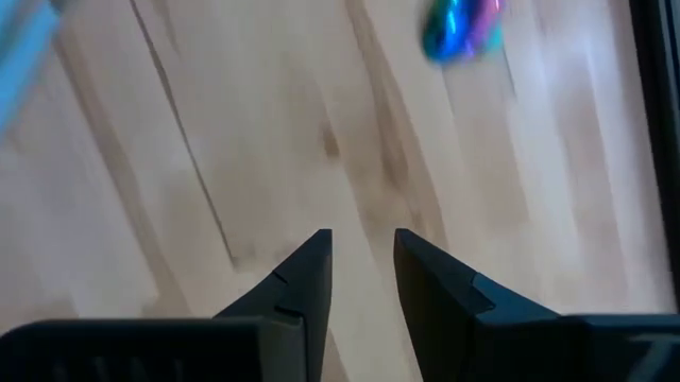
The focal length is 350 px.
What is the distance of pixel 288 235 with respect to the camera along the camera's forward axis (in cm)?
22.2

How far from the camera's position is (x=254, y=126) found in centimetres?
21.1

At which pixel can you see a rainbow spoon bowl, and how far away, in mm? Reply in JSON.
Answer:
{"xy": [457, 25], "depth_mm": 230}

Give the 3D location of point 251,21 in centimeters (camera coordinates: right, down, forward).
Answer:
(-5.3, -10.0, 20.6)

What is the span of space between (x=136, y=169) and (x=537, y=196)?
283 mm

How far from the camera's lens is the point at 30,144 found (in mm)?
181

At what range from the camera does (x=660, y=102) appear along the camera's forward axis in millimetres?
289

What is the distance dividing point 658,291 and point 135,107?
0.449 meters

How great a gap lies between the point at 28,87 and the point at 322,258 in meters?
0.197

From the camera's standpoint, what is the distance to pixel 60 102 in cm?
18.3

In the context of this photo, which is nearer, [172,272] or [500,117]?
[172,272]

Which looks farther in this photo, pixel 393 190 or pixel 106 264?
pixel 393 190

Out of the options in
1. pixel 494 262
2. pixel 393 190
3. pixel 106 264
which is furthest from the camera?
pixel 494 262

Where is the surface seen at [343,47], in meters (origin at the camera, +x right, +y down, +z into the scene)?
(0.003, -0.092, 0.222)

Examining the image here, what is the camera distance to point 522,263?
0.900 ft

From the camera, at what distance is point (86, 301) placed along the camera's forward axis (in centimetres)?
19.3

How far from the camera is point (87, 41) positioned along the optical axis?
0.603 ft

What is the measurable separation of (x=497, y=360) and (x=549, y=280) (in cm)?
27.7
